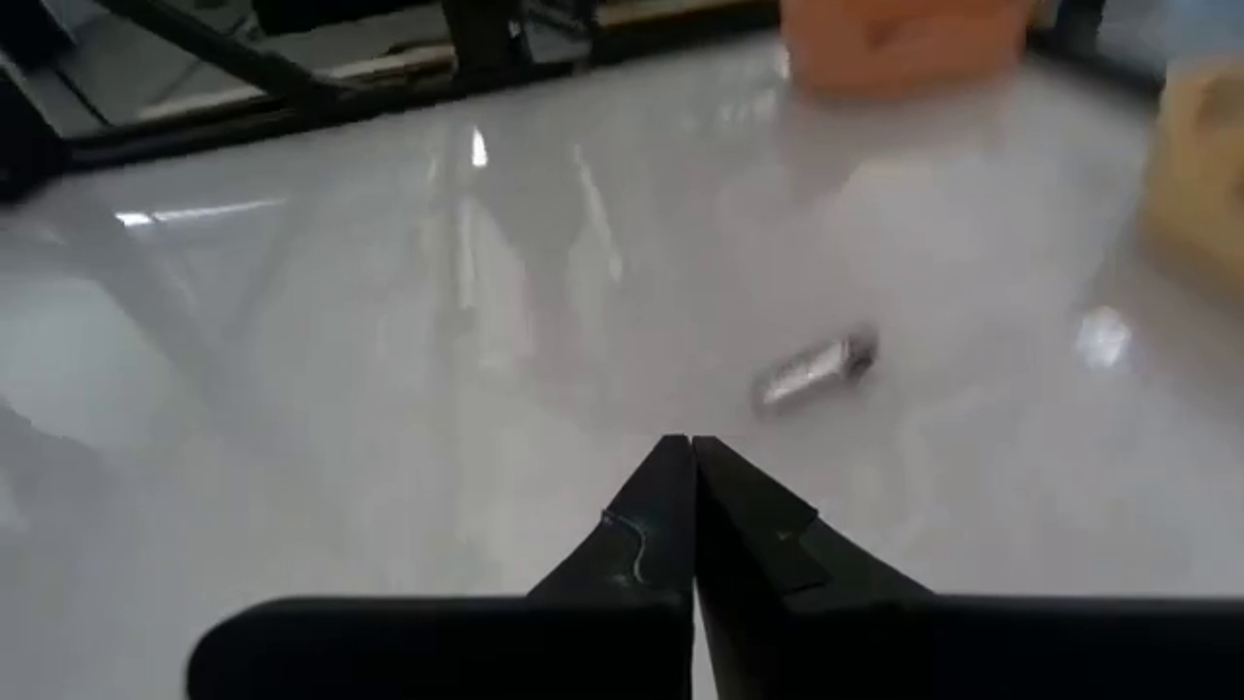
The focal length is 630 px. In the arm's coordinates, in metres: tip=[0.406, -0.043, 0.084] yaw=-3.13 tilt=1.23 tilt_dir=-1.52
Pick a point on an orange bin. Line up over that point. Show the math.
Orange bin: at (875, 47)
Going straight down, the gripper lands at: (706, 680)
Gap right in the picture ≈ 0.138 m
Gap up in the picture ≈ 0.343 m
Picture right, in the arm's axes = (cos(yaw), sin(yaw)) = (cos(-3.13), sin(-3.13)) = (-1.000, -0.012)
Picture up, in the arm's axes = (-sin(yaw), cos(yaw)) = (0.012, -1.000)
Move = gap right × picture right + gap up × picture up = 0.138 × (-1.000, -0.012) + 0.343 × (0.012, -1.000) = (-0.134, -0.345) m
New position = tip + move = (0.406, -0.043) + (-0.134, -0.345) = (0.272, -0.388) m
Distance to move = √((-0.134)² + (-0.345)²) = 0.370 m
Lined up to begin with (within 0.02 m)? 0.370 ≥ 0.02, so no
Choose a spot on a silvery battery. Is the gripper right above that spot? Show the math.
Silvery battery: at (827, 368)
Going straight down, the gripper lands at: (706, 680)
Gap right in the picture ≈ 0.054 m
Gap up in the picture ≈ 0.101 m
Picture right, in the arm's axes = (cos(yaw), sin(yaw)) = (cos(-3.13), sin(-3.13)) = (-1.000, -0.012)
Picture up, in the arm's axes = (-sin(yaw), cos(yaw)) = (0.012, -1.000)
Move = gap right × picture right + gap up × picture up = 0.054 × (-1.000, -0.012) + 0.101 × (0.012, -1.000) = (-0.053, -0.102) m
New position = tip + move = (0.406, -0.043) + (-0.053, -0.102) = (0.353, -0.145) m
Distance to move = √((-0.053)² + (-0.102)²) = 0.115 m
Lined up (within 0.02 m)? 0.115 ≥ 0.02, so no
